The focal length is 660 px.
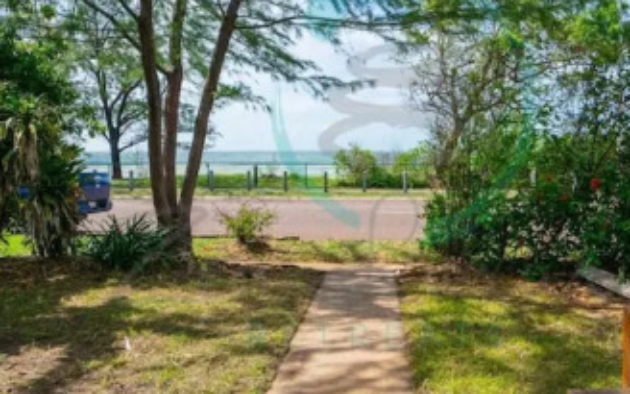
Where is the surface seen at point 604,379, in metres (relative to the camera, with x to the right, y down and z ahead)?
(1.64, 1.03, 3.66)

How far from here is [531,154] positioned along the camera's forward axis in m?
6.62

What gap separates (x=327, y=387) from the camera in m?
3.83

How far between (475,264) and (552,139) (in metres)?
1.62

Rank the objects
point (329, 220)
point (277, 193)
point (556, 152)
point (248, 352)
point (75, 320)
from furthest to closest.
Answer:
point (277, 193)
point (329, 220)
point (556, 152)
point (75, 320)
point (248, 352)

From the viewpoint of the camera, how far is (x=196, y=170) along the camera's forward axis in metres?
8.02

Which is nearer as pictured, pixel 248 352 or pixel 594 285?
pixel 248 352

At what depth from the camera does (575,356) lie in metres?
4.07

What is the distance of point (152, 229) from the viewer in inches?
318

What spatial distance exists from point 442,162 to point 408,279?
4.59 ft

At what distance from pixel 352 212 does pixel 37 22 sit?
868 centimetres

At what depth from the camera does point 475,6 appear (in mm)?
6664

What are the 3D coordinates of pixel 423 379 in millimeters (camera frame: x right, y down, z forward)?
(630, 1043, 3808)

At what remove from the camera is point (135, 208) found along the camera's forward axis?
55.2 feet

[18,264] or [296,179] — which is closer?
[18,264]

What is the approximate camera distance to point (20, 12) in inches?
291

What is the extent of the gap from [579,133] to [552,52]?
382cm

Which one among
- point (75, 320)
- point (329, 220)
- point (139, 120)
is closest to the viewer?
point (75, 320)

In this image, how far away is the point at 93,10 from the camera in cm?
741

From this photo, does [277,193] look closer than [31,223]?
No

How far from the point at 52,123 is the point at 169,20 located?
5.66ft

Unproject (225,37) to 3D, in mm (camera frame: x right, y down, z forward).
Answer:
(-982, -1789, 7454)

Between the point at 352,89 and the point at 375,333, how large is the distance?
3.62 meters
